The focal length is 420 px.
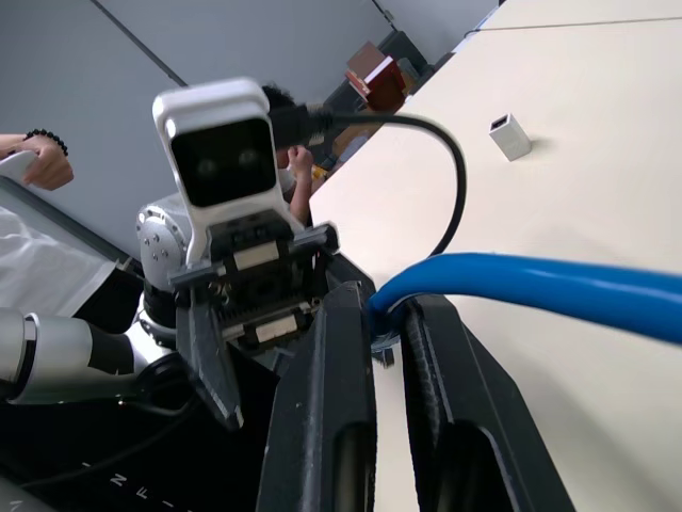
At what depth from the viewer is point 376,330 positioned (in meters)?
0.09

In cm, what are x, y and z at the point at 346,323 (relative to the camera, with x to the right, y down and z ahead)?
(0.2, 1.2, 7.6)

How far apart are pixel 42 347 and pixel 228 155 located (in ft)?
0.80

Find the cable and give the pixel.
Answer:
(553,288)

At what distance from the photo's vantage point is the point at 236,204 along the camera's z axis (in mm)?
186

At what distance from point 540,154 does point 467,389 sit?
360 millimetres

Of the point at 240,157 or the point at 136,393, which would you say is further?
the point at 136,393

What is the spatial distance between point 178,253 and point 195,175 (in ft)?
0.40

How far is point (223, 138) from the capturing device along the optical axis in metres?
0.16

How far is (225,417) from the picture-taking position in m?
0.13

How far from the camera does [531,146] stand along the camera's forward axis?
0.38 metres

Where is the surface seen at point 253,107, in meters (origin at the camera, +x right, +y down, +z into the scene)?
(-0.031, -0.057, 0.161)

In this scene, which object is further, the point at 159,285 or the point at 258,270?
the point at 159,285

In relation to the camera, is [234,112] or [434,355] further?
[234,112]

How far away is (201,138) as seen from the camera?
159mm

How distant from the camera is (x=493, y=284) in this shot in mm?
61

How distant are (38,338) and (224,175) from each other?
23.6 centimetres

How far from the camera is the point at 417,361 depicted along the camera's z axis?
0.07 meters
